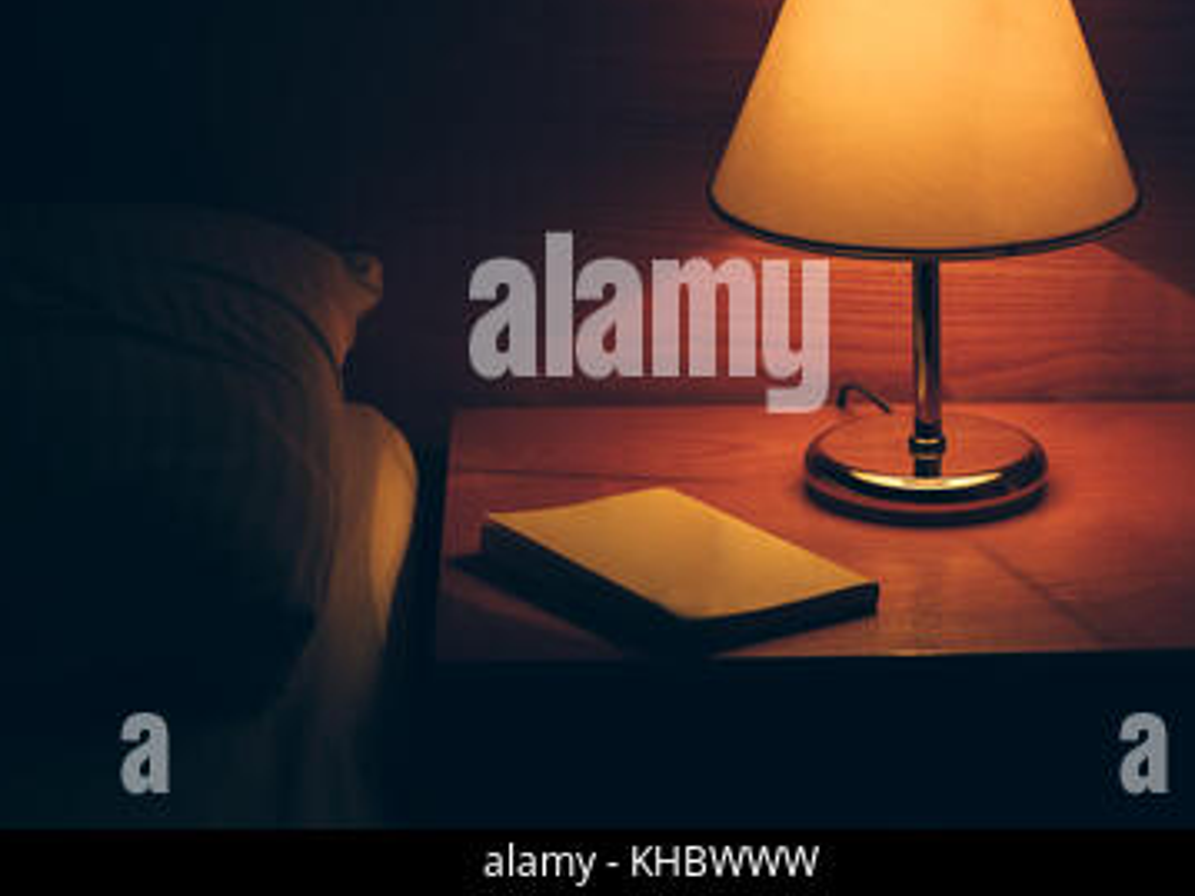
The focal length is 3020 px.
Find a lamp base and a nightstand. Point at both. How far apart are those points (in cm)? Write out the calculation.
Lamp base: at (927, 477), depth ≈ 164.0 cm
Nightstand: at (940, 651), depth ≈ 149.2 cm
Gap in the image plane ≈ 8.0 cm
Depth gap = 164.0 − 149.2 = 14.8 cm
Distance = √(gap in the image plane² + depth gap²) = √(8.0² + 14.8²) = 16.8 cm
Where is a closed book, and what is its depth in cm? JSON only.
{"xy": [670, 571], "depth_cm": 154.1}
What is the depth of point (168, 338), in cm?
155.1
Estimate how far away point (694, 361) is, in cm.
183.9
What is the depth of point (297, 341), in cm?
162.0
